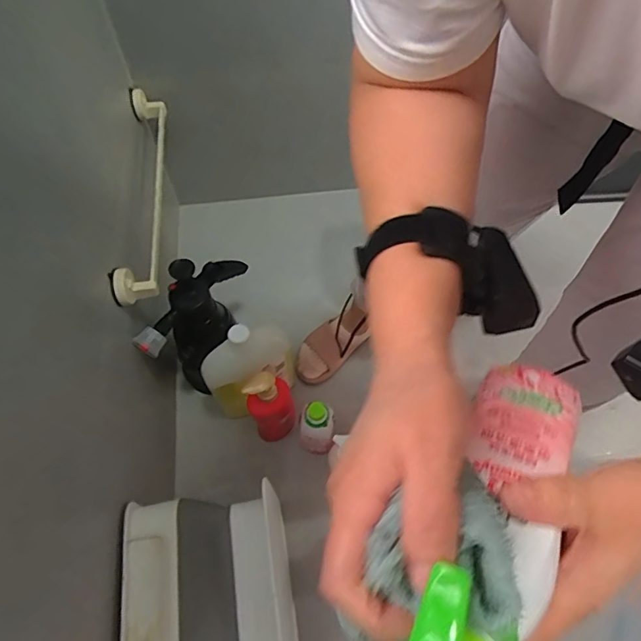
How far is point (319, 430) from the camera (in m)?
0.87
